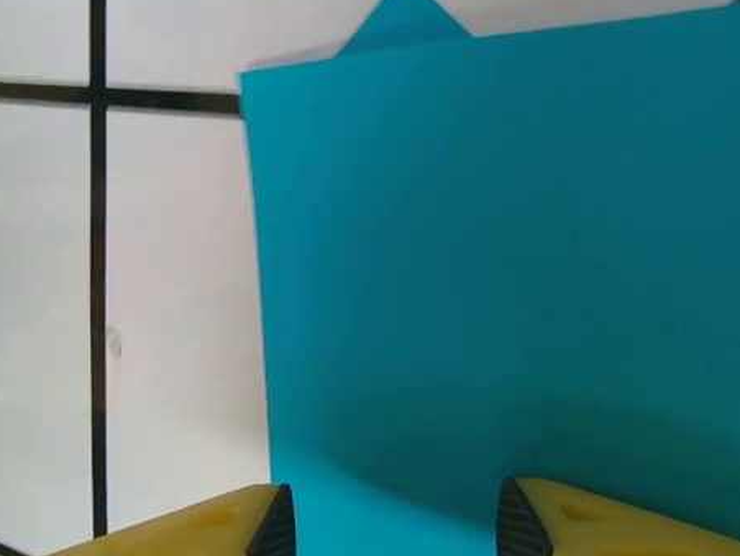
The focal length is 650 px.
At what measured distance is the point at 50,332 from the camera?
5.08 inches

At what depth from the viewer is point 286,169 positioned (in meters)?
0.101

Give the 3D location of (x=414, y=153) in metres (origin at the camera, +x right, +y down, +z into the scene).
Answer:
(0.006, -0.017, 0.090)

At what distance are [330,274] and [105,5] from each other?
0.202 feet

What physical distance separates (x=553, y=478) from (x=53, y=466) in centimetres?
10.3

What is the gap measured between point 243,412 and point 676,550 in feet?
0.230

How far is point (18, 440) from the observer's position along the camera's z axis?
13.8 cm

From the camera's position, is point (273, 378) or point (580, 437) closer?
point (580, 437)

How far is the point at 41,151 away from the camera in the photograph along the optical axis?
4.83 inches

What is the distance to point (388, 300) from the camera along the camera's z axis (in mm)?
96

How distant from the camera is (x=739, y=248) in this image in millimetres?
73

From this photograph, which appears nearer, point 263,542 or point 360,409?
point 263,542

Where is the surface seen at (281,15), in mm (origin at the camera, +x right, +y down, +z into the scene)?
(-13, -40, 98)

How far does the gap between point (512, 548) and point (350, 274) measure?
0.045m

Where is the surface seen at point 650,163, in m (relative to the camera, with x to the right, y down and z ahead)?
(0.034, -0.014, 0.076)

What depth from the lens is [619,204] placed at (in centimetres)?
7.9

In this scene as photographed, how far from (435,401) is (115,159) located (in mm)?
70

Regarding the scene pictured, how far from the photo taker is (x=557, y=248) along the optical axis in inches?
3.27

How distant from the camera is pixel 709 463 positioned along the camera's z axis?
0.255 ft

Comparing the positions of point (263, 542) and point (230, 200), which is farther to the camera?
point (230, 200)
